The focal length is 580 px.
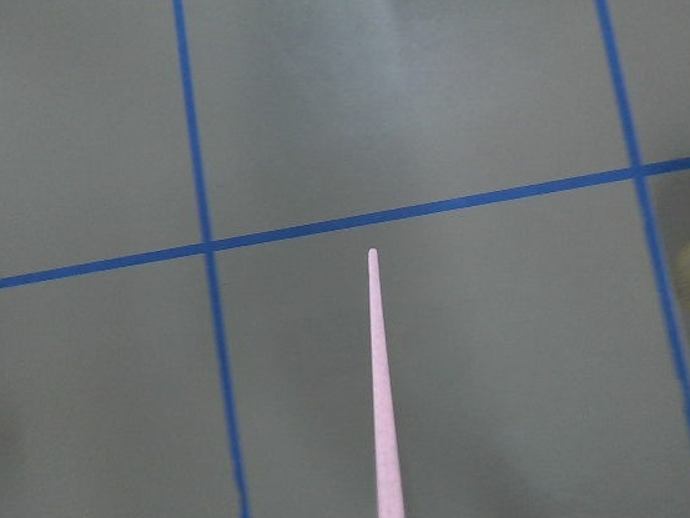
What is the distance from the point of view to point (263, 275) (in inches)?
21.55

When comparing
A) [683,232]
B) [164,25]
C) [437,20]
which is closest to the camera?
[683,232]

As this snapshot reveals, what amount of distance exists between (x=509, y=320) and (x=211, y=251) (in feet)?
0.94

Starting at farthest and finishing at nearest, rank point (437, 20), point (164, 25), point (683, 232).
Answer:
1. point (164, 25)
2. point (437, 20)
3. point (683, 232)

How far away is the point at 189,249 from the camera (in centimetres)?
56.1

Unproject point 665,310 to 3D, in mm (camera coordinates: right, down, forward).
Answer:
(274, 44, 493)

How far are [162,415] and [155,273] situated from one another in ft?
0.45

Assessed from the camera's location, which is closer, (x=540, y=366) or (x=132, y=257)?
(x=540, y=366)

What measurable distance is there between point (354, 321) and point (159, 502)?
0.25m

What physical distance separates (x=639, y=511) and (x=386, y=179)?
1.179 feet

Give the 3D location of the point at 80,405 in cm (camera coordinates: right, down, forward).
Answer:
(-25.9, 14.3, 56.3)

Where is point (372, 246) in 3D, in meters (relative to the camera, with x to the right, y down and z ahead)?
(0.025, -0.012, 0.535)

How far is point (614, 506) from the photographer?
48.5 cm

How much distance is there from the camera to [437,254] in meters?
0.53

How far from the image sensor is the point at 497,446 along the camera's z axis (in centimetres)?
50.3

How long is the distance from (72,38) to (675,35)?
0.58m

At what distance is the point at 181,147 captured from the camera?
0.57 meters

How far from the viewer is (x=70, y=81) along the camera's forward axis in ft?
1.96

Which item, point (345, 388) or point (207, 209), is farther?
point (207, 209)

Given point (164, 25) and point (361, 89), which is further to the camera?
point (164, 25)

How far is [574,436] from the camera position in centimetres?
49.5

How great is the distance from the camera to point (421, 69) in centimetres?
54.3

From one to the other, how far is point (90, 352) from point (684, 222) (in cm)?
56.1
